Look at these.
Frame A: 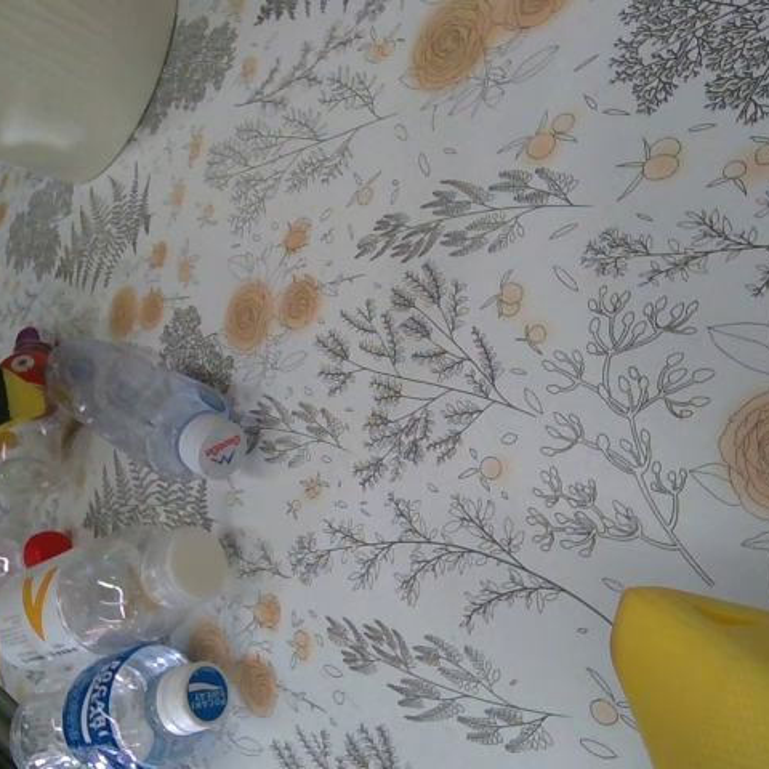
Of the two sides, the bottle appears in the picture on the left.
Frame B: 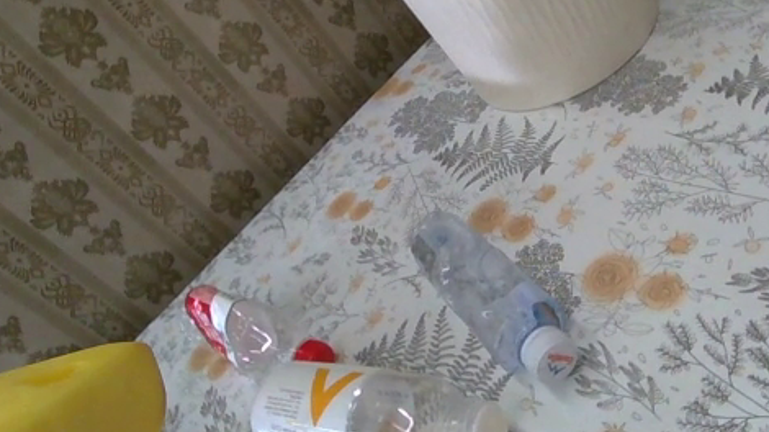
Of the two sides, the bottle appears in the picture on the right.
